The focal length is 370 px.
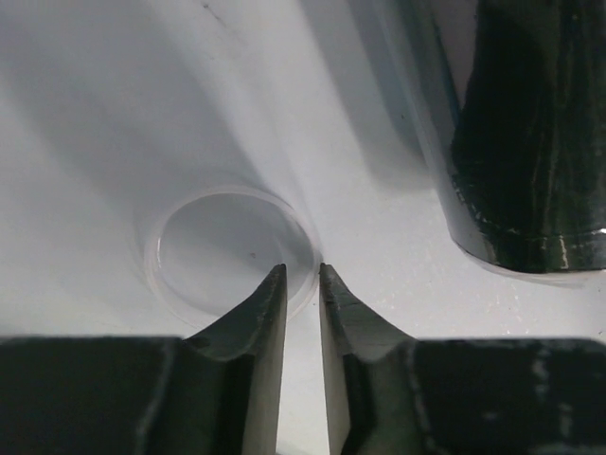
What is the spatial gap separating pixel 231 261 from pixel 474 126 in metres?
0.101

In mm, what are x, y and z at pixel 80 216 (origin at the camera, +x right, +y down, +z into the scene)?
(-83, -5, 134)

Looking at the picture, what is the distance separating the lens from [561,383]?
0.104ft

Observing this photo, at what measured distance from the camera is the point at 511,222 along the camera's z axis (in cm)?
8.6

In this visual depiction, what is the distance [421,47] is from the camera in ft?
0.262

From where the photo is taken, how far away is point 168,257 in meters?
0.144

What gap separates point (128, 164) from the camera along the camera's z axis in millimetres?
128

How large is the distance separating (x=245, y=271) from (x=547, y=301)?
0.455ft

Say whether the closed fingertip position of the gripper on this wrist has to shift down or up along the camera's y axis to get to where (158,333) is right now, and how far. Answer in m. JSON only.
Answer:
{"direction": "down", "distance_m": 0.027}

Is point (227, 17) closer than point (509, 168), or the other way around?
point (509, 168)

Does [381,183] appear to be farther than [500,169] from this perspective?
Yes

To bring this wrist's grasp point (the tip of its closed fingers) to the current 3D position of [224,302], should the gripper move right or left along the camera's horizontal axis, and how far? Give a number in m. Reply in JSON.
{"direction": "left", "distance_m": 0.032}

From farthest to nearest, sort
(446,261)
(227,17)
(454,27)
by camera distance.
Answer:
(446,261)
(227,17)
(454,27)

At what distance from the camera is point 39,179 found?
0.418 ft

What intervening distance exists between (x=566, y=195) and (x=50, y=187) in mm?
154

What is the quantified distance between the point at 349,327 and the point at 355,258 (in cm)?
6.8

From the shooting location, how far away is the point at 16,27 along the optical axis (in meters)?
0.108

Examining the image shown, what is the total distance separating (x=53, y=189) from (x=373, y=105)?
116 millimetres

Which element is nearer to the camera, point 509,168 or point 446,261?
point 509,168

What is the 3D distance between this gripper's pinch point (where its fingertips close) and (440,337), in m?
0.077

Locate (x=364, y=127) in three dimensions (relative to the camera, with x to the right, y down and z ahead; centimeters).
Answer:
(2.0, -3.6, 12.8)

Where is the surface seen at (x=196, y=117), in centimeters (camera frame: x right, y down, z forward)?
(-3.7, -3.8, 12.3)

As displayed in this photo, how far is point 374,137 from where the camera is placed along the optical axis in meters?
0.130

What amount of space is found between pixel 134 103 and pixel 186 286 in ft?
0.235

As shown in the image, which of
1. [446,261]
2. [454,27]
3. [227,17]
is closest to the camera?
[454,27]

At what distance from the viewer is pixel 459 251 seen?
15.4 centimetres

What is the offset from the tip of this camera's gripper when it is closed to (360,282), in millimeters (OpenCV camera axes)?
(25, 4, 7)
